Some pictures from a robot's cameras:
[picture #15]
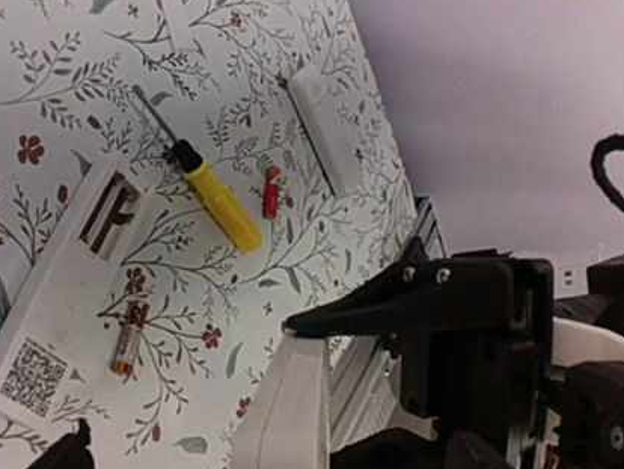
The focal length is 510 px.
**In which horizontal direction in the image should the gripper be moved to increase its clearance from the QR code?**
right

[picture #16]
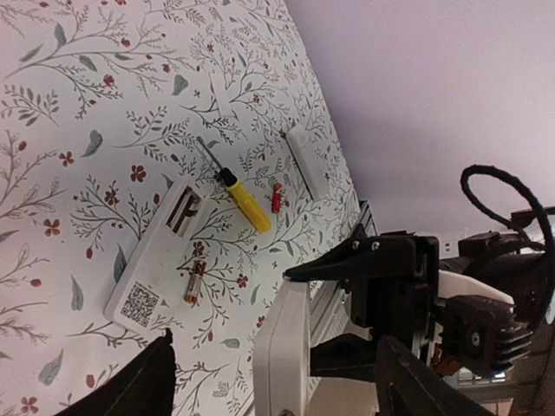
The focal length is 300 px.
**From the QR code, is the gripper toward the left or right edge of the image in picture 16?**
right

